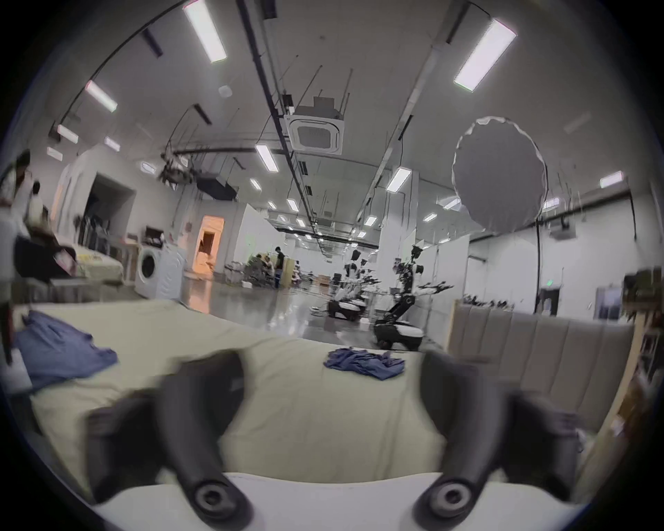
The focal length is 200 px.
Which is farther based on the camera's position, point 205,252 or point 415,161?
point 205,252

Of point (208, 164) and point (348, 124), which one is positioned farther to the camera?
point (208, 164)

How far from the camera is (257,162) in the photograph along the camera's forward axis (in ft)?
23.117

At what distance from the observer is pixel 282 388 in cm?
51.9

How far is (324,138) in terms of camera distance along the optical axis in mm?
3122

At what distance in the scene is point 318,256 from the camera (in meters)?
8.607

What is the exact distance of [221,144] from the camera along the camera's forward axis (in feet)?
19.344

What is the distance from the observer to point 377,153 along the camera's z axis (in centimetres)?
592.4

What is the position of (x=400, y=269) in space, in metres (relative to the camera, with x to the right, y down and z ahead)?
(1.030, 0.042, 2.816)

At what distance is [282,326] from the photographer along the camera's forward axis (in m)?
2.903

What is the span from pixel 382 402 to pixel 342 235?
8791 mm

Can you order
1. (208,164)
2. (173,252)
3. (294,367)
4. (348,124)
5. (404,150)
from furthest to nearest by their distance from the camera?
(208,164), (404,150), (348,124), (173,252), (294,367)

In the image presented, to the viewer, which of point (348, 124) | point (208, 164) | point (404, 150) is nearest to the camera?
point (348, 124)

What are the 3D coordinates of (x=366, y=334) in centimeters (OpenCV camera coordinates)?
(60.1, 118.2, 325.4)

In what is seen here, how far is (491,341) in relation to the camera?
0.713m

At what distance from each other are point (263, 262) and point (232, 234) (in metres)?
1.705

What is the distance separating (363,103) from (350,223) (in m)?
5.623

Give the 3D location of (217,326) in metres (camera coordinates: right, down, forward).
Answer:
(-0.612, 0.322, 0.914)

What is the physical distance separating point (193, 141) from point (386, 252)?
28.846 ft

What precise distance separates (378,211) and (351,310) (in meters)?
5.028

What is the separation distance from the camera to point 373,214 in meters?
7.837

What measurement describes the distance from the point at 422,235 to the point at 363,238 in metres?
2.861

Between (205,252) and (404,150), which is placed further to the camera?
(205,252)
